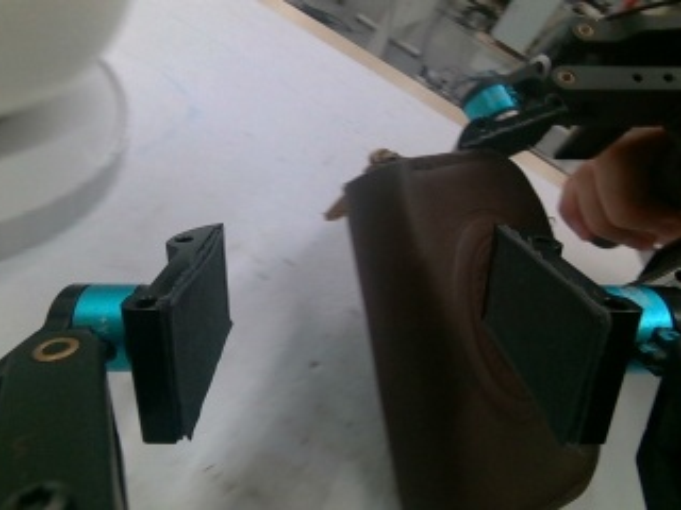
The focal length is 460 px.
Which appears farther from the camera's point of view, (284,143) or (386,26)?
(386,26)

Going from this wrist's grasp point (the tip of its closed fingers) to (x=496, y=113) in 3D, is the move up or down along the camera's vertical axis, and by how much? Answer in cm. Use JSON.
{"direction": "up", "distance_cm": 5.3}

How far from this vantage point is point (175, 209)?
0.171 m

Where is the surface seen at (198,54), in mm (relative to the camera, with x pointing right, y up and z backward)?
(-85, 120, -271)

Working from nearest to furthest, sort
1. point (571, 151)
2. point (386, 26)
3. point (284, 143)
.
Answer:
point (571, 151), point (284, 143), point (386, 26)

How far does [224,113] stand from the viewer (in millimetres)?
236

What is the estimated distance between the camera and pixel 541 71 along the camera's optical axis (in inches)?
6.05

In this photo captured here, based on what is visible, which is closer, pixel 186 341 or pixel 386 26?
pixel 186 341

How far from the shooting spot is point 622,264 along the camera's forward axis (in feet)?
1.112

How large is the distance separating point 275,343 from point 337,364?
22 millimetres

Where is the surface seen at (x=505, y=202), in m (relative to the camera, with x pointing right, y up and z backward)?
(0.051, 0.016, -0.146)

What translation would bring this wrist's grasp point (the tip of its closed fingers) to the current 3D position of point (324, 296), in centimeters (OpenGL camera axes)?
(-1.0, -0.8, -6.2)

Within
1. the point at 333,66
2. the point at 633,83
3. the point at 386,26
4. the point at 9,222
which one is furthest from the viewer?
the point at 386,26

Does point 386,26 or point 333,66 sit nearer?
point 333,66

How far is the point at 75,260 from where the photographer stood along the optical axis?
0.443 feet

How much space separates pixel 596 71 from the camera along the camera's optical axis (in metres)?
0.147

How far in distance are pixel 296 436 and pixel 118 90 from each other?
153 mm

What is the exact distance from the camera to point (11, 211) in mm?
123

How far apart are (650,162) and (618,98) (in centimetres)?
4.7

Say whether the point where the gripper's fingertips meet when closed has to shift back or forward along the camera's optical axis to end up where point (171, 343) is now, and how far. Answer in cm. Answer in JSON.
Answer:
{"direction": "back", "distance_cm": 4.5}

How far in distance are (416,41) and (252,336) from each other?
337.3cm

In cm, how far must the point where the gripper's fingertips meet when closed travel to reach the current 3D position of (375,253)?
1.6

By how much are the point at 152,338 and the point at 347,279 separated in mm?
125

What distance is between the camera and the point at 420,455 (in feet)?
0.387

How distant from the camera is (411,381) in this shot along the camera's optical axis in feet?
0.393

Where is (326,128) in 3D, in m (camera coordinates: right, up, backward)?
(-0.009, 0.076, -0.279)

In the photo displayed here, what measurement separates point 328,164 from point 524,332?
17.8 cm
